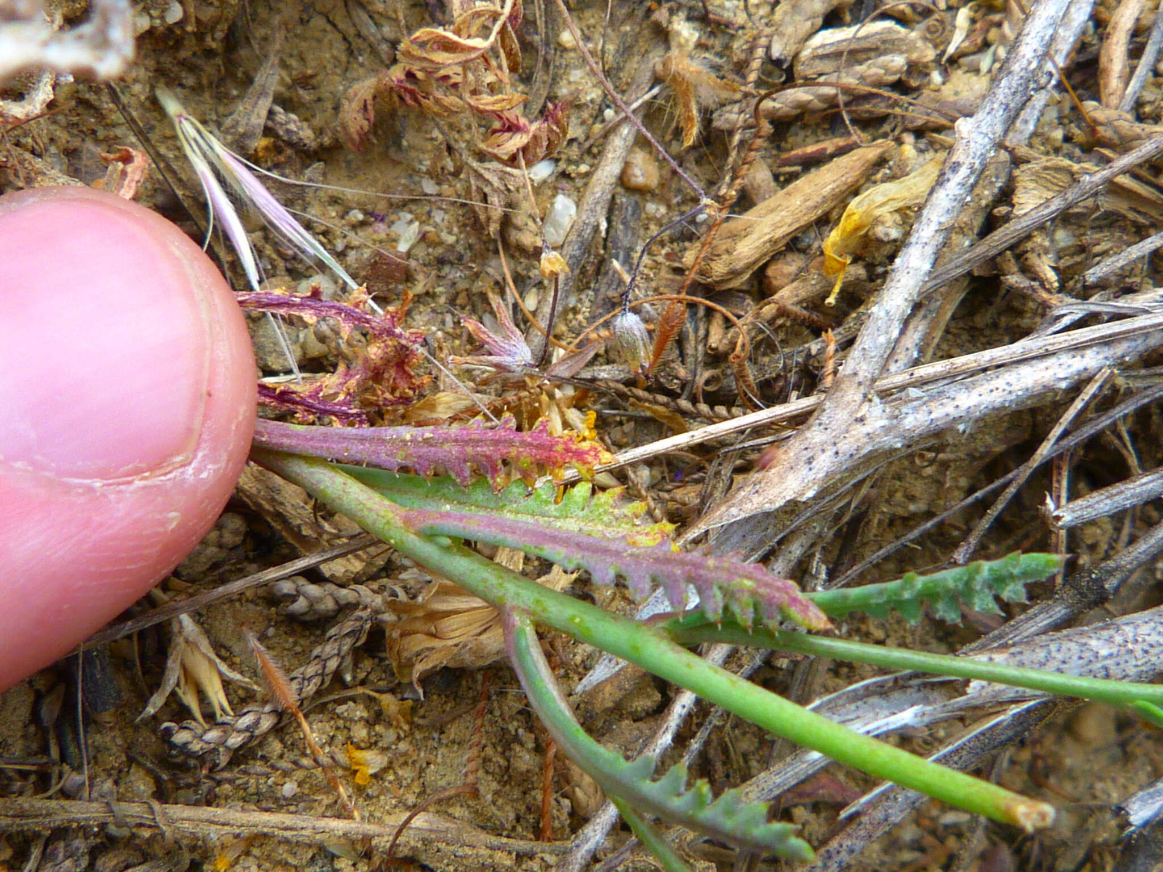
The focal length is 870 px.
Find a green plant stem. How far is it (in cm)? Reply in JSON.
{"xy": [652, 648], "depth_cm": 3.7}
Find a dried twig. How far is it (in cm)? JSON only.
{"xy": [230, 590], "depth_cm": 4.9}
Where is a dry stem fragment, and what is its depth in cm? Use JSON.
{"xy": [270, 712], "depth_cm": 5.0}
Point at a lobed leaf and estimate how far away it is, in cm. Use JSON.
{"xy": [639, 565], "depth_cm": 3.7}
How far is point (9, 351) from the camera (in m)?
0.04
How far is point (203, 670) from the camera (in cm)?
5.0
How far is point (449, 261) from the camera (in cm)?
5.9
